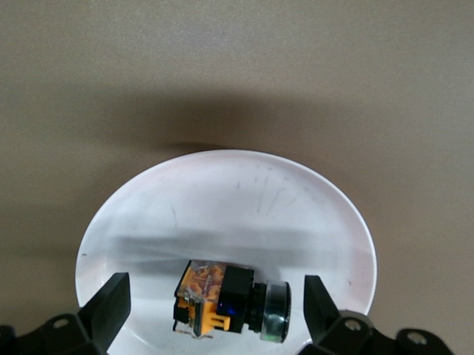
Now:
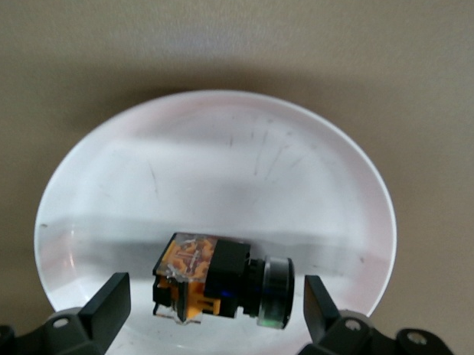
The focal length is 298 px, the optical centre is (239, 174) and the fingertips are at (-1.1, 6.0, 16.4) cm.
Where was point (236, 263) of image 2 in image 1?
[242, 286]
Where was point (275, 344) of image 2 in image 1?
out of view
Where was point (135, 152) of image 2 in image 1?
[159, 193]
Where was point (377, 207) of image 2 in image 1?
[359, 239]
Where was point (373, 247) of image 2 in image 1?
[358, 272]
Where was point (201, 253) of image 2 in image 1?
[212, 278]
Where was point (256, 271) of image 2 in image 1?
[259, 293]
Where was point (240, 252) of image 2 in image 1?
[246, 276]
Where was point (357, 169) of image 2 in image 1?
[342, 208]
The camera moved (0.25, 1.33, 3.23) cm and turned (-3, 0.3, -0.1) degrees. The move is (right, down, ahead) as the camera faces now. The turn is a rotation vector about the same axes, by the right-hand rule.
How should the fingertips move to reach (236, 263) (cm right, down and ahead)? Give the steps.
Same point in image 1: (242, 286)
Lens distortion: small
Corrected for the turn = (242, 286) rotated by (3, -0.3, 0.1) degrees = (240, 269)
Parallax in y = 269 − 263 = 6 px, too small to triangulate
Estimated depth ≈ 14.6 cm
Right of the camera = (x − centre x) × depth / focal length = (236 − 239) × 14.6 / 298 = -0.1 cm
Down from the camera = (y − centre y) × depth / focal length = (263 − 174) × 14.6 / 298 = 4.4 cm
From the fingertips = (right, down, depth) − fingertips = (-0.1, 4.4, 14.6) − (-1.1, 6.0, 16.4) = (1.0, -1.6, -1.8) cm
Would the fingertips close on that exact spot? maybe
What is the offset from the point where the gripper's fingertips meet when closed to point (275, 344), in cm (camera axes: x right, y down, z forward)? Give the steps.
Same point in image 1: out of view, so can't triangulate
Estimated depth ≈ 19.1 cm
Right of the camera ≈ 2.3 cm
Down from the camera ≈ 11.1 cm
From the fingertips = (right, down, depth) − fingertips = (2.3, 11.1, 19.1) − (-1.1, 6.0, 16.4) = (3.4, 5.1, 2.7) cm
Would the fingertips close on that exact spot? no
